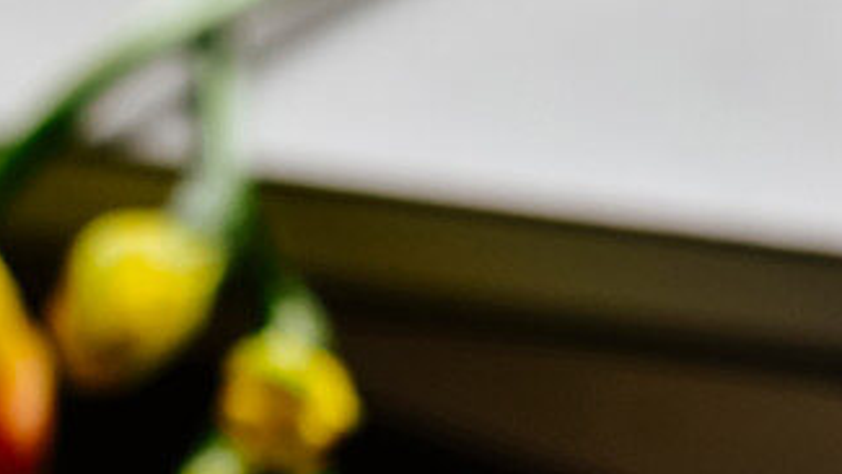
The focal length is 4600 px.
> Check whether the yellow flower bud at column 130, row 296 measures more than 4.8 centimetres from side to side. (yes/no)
no
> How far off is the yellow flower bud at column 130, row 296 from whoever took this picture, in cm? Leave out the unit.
52.2
